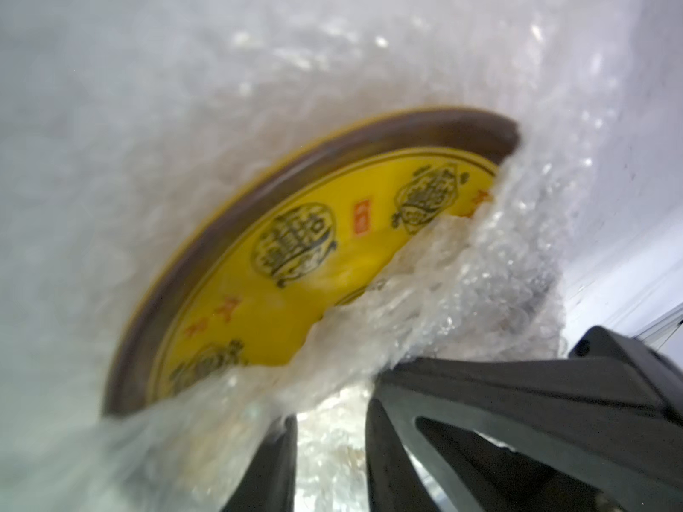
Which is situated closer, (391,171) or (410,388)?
(391,171)

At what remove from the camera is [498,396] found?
8.5 cm

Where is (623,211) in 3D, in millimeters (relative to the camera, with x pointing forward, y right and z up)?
(161, 155, 23)

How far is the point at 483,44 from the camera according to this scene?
0.226ft

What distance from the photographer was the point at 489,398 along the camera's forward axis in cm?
8.5

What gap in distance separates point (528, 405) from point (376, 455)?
4.5 cm

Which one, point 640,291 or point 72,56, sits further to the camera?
point 640,291

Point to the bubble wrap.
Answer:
(441,301)

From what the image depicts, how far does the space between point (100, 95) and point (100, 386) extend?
0.201ft

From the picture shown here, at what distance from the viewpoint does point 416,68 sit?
0.064 metres

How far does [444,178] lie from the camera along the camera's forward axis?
0.263ft

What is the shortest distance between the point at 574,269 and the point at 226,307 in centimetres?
19.1

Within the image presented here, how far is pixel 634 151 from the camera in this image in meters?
0.134

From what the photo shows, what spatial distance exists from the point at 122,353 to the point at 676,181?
281 millimetres

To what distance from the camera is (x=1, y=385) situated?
0.198 ft

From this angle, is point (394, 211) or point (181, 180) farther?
point (394, 211)

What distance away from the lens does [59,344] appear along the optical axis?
0.198 ft

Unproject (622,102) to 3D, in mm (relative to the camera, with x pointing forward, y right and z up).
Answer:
(111, 108, 55)
